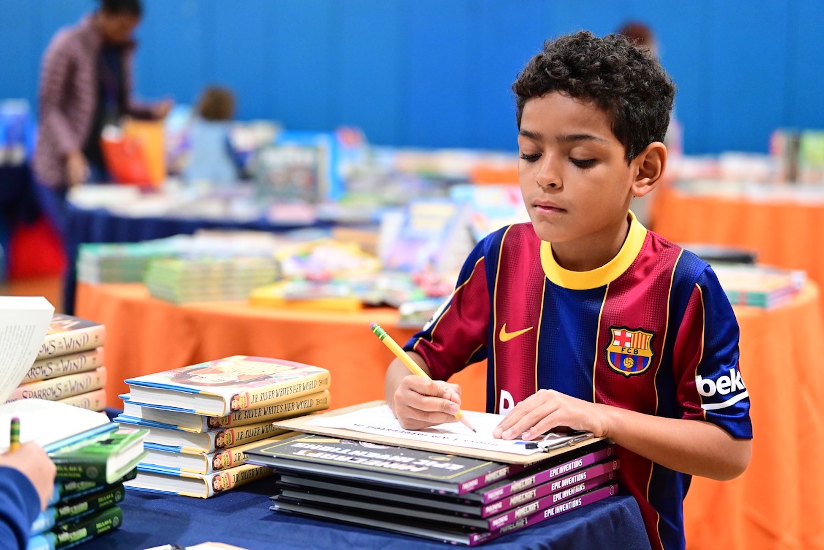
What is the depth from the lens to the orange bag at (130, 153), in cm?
1053.5
